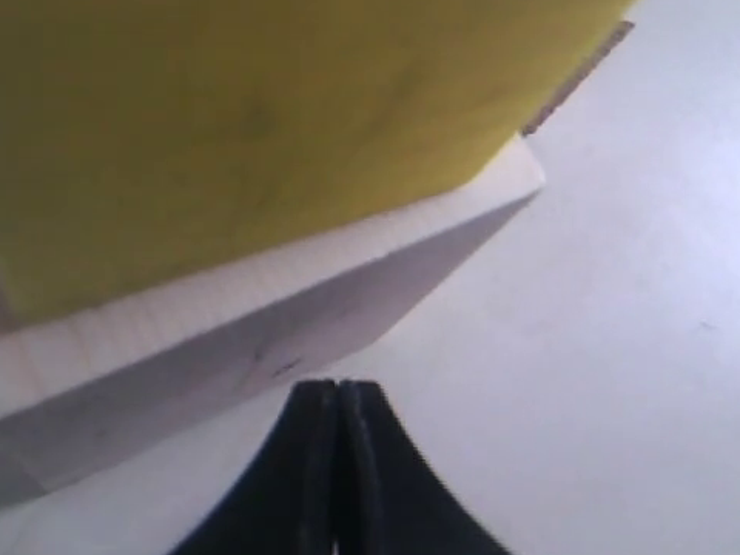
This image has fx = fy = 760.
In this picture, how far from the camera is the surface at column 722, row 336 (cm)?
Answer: approximately 20.6 centimetres
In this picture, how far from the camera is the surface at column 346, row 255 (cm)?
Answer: approximately 9.5 centimetres
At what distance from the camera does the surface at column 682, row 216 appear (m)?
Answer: approximately 0.217 metres
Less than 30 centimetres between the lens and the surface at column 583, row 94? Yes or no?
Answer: yes
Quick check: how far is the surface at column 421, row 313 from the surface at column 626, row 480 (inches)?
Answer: approximately 2.4 inches
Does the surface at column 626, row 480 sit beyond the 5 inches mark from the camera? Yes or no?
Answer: yes
